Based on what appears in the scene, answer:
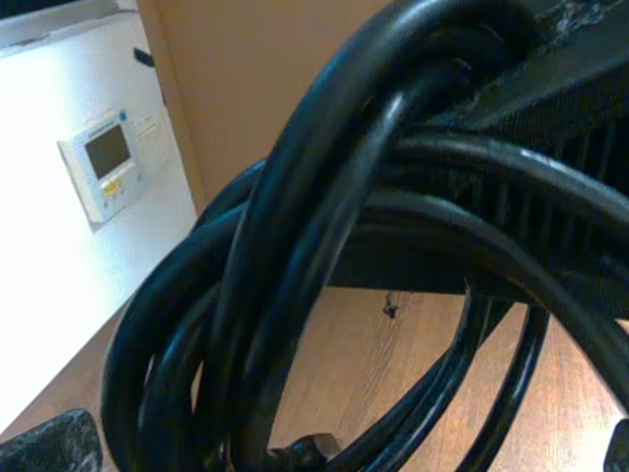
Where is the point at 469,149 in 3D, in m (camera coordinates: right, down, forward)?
(0.024, -0.013, 0.079)

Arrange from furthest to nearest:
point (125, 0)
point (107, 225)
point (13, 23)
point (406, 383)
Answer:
point (125, 0), point (107, 225), point (13, 23), point (406, 383)

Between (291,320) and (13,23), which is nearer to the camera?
(291,320)

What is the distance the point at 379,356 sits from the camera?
25.71 inches

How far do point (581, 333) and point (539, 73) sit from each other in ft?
0.156

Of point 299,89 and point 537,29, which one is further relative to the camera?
point 299,89

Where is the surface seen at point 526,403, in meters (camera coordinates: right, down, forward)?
(0.235, 0.186, 0.556)

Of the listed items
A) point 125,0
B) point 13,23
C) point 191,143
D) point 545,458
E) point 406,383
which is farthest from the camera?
point 191,143

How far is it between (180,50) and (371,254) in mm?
852

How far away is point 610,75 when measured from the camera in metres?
0.076

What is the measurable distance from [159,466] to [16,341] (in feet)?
2.173

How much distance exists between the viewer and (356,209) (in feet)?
0.242

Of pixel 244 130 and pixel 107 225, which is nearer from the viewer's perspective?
pixel 107 225

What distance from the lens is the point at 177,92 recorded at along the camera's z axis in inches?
35.38

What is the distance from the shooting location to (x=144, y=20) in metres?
0.848

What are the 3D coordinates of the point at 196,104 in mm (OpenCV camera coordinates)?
(-193, -217, 901)

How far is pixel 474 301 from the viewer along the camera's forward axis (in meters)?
0.108

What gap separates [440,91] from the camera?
3.23 inches

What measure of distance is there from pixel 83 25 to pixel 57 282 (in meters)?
0.352

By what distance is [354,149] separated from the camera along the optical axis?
73 mm

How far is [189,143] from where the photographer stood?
944 mm

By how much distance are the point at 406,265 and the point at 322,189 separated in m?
0.029

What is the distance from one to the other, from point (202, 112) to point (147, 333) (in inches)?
34.04
